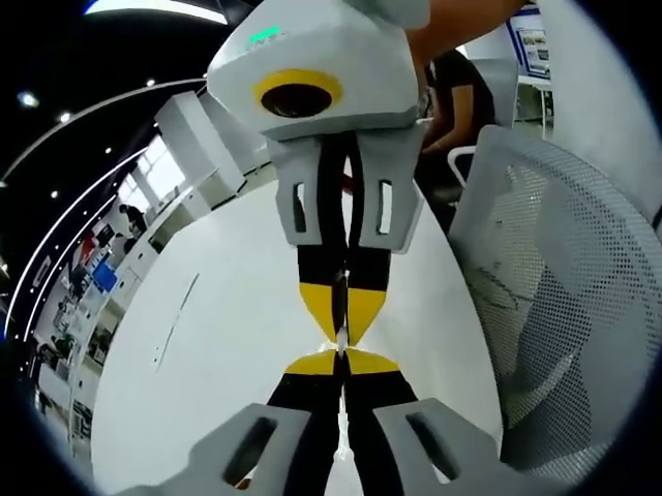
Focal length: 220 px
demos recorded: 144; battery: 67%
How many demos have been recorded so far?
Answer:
144 demos
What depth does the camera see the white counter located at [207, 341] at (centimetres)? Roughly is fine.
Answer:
Approx. 32 centimetres
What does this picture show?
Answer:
It shows two matching grippers with their fingertips together over a white table in an office.
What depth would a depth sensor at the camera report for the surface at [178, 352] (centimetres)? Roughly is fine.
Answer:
Approx. 32 centimetres
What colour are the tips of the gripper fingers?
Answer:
The fingertips are yellow.
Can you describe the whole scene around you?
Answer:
You are looking over a white table in a bright, open office, with two grippers meeting tip to tip above it. A grey mesh chair stands at the right, with a person in dark clothing seated behind it. Further back on the left there are more desks and people under a dark ceiling with lights.
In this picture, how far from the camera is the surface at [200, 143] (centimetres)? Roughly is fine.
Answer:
Approx. 326 centimetres
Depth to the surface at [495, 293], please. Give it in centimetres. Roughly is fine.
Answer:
Approx. 20 centimetres
